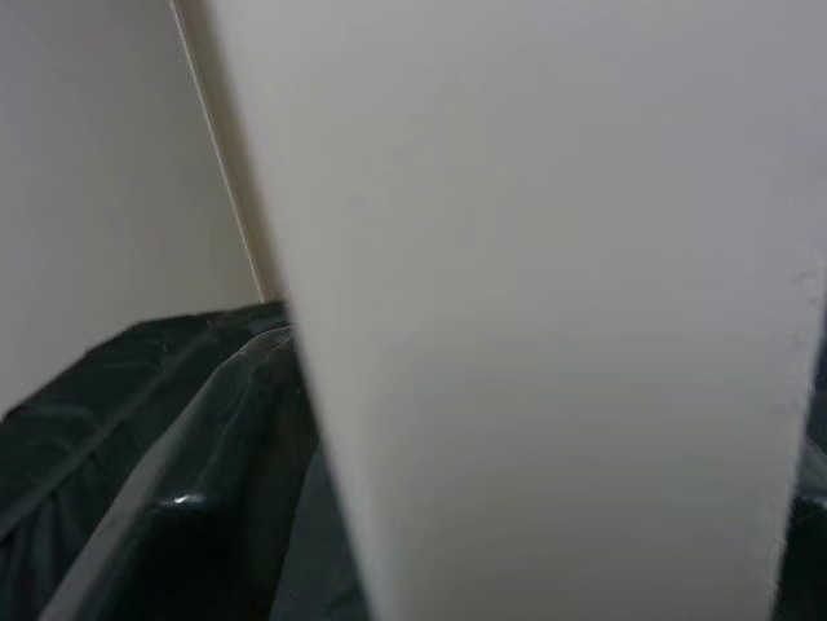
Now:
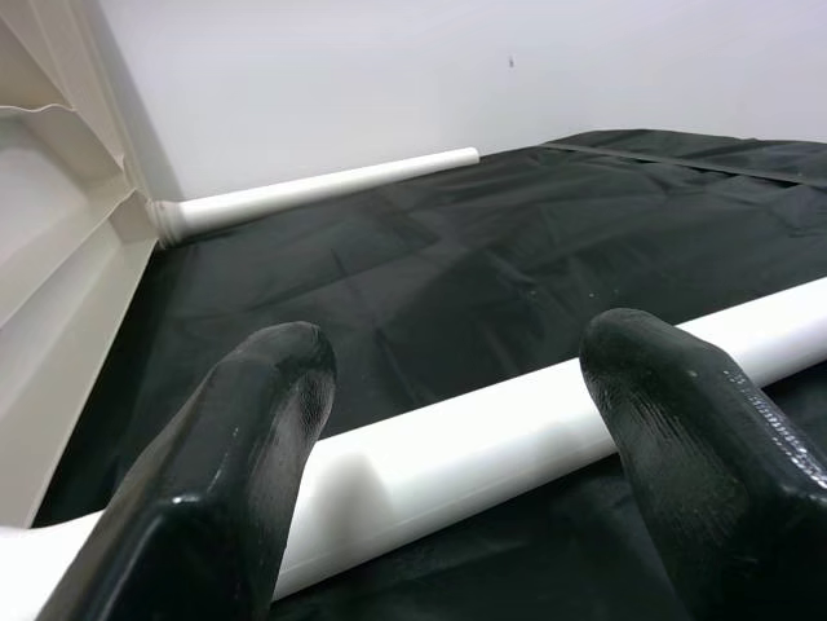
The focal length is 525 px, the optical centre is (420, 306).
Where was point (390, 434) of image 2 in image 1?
out of view
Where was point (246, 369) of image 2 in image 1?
on the gripper
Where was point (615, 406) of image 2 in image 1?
on the gripper
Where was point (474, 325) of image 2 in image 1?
out of view
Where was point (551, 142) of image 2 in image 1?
out of view
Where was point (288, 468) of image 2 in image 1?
on the gripper
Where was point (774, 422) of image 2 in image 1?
on the gripper
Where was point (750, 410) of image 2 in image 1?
on the gripper
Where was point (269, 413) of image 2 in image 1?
on the gripper
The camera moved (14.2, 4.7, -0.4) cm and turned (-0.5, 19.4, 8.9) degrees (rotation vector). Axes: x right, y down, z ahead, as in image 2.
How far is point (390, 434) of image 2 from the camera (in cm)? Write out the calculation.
In image 1: out of view, so can't triangulate
Depth ~ 16.7 cm
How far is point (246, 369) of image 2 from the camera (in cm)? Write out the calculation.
In image 1: it moves with the camera, so can't triangulate
Depth ~ 7.4 cm
